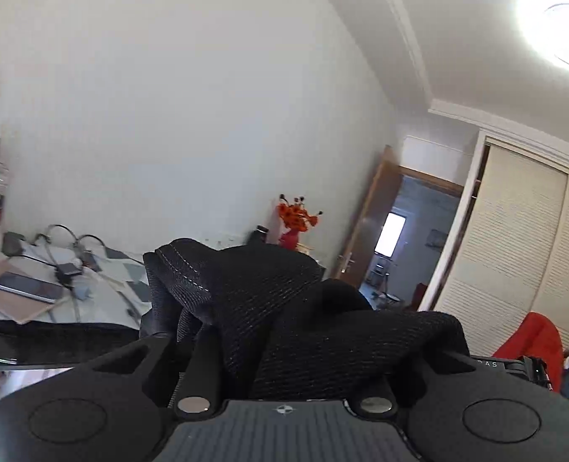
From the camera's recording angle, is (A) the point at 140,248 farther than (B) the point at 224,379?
Yes

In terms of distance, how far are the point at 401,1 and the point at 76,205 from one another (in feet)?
6.567

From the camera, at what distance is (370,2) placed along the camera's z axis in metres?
1.468

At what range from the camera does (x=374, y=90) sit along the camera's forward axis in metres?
2.261

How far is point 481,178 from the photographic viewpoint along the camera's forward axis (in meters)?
2.208

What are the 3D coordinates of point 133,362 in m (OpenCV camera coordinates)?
(-0.043, 0.037, 0.075)

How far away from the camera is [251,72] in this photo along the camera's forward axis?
1.326m

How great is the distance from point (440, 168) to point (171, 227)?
107.84 inches

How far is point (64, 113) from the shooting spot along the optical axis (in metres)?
0.759

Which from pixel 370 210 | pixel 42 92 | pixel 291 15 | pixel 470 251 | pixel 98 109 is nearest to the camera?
pixel 42 92

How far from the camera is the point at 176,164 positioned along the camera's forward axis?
3.868 ft

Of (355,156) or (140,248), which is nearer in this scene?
(140,248)

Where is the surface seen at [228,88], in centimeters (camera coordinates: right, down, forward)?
(-24.6, -63.1, 125.8)

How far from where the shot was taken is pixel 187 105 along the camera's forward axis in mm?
1133

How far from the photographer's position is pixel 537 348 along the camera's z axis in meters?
0.873

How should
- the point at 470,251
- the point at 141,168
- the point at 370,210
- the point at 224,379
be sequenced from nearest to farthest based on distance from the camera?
1. the point at 224,379
2. the point at 141,168
3. the point at 470,251
4. the point at 370,210

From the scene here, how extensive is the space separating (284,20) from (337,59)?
55.4cm

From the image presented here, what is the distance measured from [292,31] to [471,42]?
1.156 meters

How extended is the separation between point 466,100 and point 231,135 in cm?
204.2

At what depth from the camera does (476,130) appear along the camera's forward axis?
7.542 ft

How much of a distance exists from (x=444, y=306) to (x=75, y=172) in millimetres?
2539

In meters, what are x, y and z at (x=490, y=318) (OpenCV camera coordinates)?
(1.622, 0.678, 1.992)

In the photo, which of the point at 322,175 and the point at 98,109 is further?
the point at 322,175
